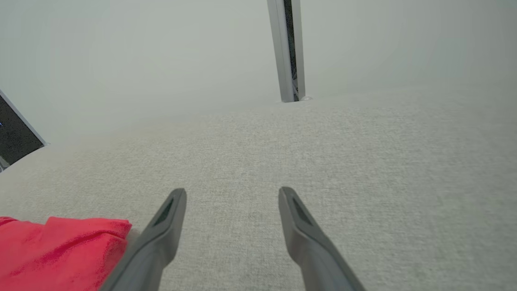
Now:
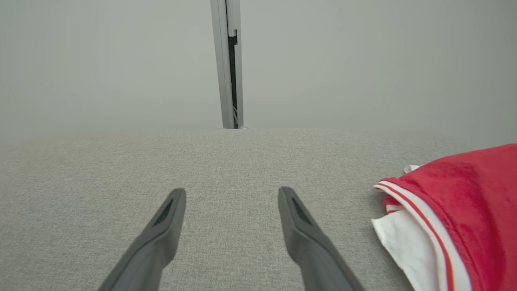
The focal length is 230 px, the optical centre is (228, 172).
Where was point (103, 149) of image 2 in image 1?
[164, 142]
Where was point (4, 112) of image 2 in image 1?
[68, 114]
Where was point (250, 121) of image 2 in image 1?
[313, 88]
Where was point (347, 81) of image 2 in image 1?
[443, 20]
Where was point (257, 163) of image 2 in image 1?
[358, 142]
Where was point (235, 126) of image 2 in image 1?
[295, 98]
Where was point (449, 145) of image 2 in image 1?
out of view
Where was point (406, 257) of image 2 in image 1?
out of view
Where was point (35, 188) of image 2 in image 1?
[103, 192]
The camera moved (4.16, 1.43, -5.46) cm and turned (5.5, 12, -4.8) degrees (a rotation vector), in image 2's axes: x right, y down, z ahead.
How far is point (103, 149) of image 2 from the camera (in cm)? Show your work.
Match in image 1: (164, 142)
Lens distortion: small
Without the rotation = (164, 142) rotated by (-5.5, -12, 4.8) degrees = (111, 155)
Parallax in x = 111 − 103 = 8 px, too small to triangulate
Depth ≈ 37.3 cm
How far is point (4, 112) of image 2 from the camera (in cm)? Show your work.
Match in image 1: (68, 114)
Lens distortion: too large to triangulate
Depth ≈ 76.7 cm
